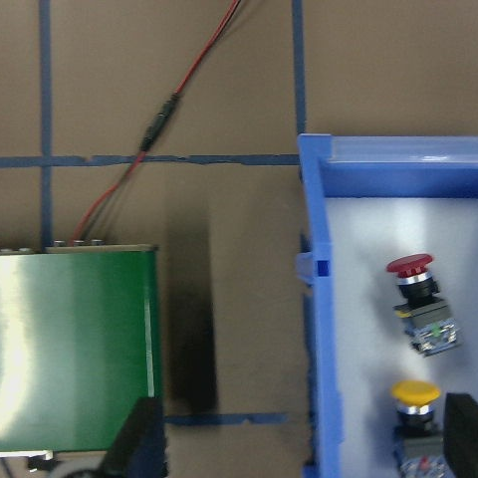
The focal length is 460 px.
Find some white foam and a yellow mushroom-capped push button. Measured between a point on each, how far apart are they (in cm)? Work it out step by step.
White foam: at (465, 233), depth ≈ 40.6 cm
Yellow mushroom-capped push button: at (411, 392), depth ≈ 37.6 cm
Difference across the image ≈ 14.1 cm
Depth difference = 40.6 − 37.6 = 3.0 cm
Total distance = √(difference across the image² + depth difference²) = √(14.1² + 3.0²) = 14.4 cm
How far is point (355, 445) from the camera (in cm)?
39.5
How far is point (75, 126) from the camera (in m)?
0.432
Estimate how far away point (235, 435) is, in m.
0.424
